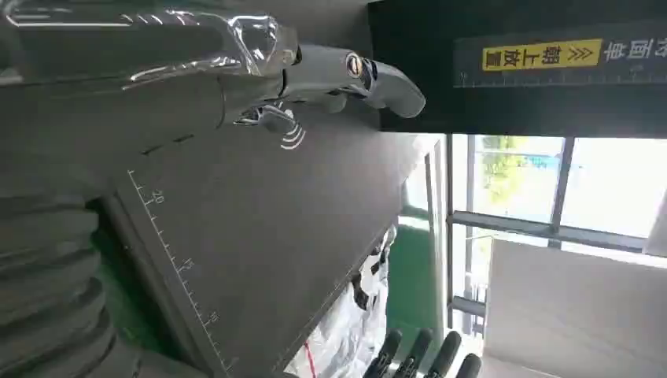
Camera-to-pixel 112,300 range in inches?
8.1
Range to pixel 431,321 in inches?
48.8
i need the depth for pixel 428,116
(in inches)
14.6
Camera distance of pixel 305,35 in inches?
11.3
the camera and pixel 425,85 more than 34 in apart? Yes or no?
No.
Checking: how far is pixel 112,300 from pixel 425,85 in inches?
13.1
